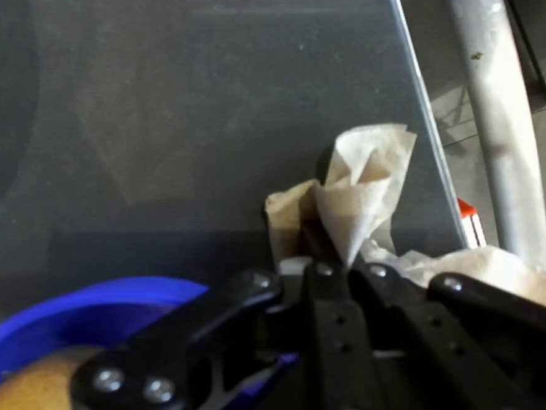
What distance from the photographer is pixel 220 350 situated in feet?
0.338

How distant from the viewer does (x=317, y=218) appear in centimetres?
15.8

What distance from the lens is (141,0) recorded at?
5.78 inches

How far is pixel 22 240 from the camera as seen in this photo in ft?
0.565

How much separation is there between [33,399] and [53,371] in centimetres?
1.1

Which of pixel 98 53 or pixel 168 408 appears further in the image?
pixel 98 53

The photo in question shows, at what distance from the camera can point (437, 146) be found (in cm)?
16.4

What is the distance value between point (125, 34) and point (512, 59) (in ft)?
0.627

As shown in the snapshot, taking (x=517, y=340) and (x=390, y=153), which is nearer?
(x=517, y=340)

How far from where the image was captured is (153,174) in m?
0.165

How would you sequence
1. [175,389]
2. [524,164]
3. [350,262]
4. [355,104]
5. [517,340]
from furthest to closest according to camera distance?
[524,164]
[355,104]
[350,262]
[517,340]
[175,389]

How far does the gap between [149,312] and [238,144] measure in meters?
0.065

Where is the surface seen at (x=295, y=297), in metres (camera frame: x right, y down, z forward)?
(0.006, 0.025, 0.123)

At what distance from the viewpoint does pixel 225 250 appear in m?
0.174

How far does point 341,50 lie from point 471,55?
0.388 feet

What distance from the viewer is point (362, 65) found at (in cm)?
15.5

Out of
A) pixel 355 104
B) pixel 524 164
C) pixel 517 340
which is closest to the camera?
pixel 517 340

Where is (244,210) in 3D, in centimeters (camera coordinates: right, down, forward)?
(-1.1, 0.2, 17.0)

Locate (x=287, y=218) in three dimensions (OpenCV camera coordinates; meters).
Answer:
(0.005, 0.005, 0.157)

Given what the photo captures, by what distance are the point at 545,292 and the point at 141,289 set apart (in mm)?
139

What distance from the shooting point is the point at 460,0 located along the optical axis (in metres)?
0.230

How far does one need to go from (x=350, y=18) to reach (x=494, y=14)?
0.118 m

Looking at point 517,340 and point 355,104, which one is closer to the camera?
point 517,340
